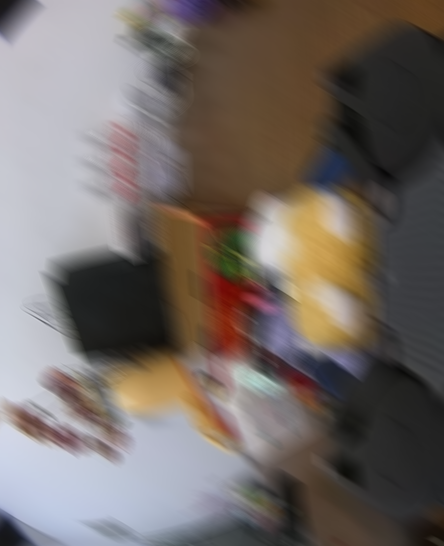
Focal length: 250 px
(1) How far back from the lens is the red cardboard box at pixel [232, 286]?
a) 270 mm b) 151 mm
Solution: a
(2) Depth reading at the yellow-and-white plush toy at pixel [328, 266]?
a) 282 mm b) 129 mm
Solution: b
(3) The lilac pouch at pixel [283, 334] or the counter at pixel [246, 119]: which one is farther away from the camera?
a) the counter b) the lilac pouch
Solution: a
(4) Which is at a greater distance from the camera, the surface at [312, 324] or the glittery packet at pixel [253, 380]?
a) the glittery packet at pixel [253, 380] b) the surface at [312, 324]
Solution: a
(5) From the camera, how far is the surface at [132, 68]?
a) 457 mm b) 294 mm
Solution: a
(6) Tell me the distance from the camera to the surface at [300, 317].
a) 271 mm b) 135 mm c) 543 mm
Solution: b
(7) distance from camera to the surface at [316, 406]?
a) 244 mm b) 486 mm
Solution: a
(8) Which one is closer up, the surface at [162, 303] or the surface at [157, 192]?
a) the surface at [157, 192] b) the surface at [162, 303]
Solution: a
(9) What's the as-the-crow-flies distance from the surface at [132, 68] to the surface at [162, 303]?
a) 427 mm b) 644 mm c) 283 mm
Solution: b
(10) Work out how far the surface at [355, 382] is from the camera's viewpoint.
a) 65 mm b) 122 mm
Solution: a
